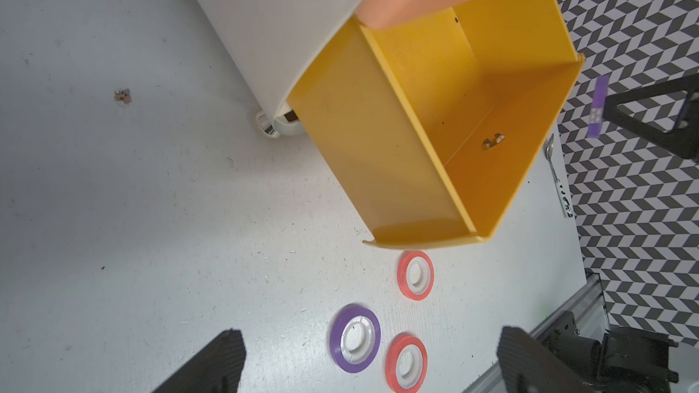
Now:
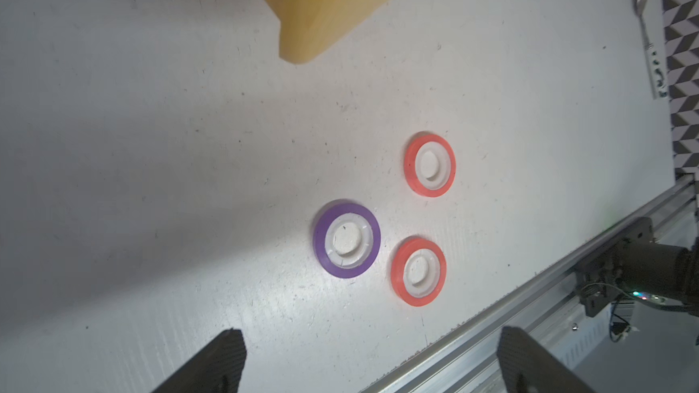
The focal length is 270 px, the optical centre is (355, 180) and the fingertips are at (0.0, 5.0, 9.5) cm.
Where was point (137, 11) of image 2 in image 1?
[232, 168]
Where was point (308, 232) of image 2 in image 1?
[327, 332]
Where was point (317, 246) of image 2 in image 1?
[332, 345]
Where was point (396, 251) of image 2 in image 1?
[390, 347]
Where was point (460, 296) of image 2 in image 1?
[437, 386]
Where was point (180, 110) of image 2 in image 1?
[249, 238]
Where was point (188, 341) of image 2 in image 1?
out of view
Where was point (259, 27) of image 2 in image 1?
[308, 177]
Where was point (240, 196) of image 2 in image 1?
[282, 303]
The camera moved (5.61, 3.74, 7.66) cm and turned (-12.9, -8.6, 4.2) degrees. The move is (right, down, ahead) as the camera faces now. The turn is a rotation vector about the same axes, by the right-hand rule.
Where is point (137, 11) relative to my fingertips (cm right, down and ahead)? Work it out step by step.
Match in image 1: (232, 168)
Lens distortion: small
Without the rotation = (232, 168) rotated by (12.9, 8.6, -4.2) degrees = (272, 115)
Shift in x = 272 - 137 = 135 px
Pixels from centre = 272 - 355 = -83 px
Depth = (focal length * move right - pixels from centre * move ahead) / shift = (270 * 5.61 - (-83) * 7.66) / 135 = (1514.7 - (-635.78)) / 135 = 2150.48 / 135 = 15.9 cm
Right of the camera ≈ -12.9 cm
Down from the camera ≈ -9.4 cm
Offset = (right, down, depth) - fingertips = (-12.9, -9.4, 15.9) - (0.0, 5.0, 9.5) = (-12.9, -14.4, 6.4) cm
Between the fingers? no
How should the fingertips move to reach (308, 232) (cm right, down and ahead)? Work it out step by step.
Match in image 1: (327, 332)
Lens distortion: small
Without the rotation = (327, 332) rotated by (12.9, 8.6, -4.2) degrees = (377, 260)
Shift in x = 377 - 308 = 69 px
Pixels from centre = 377 - 355 = 22 px
Depth = (focal length * move right - pixels from centre * move ahead) / shift = (270 * 5.61 - 22 * 7.66) / 69 = (1514.7 - 168.52) / 69 = 1346.18 / 69 = 19.5 cm
Right of the camera ≈ -3.4 cm
Down from the camera ≈ 3.5 cm
Offset = (right, down, depth) - fingertips = (-3.4, 3.5, 19.5) - (0.0, 5.0, 9.5) = (-3.4, -1.5, 10.0) cm
Between the fingers? no
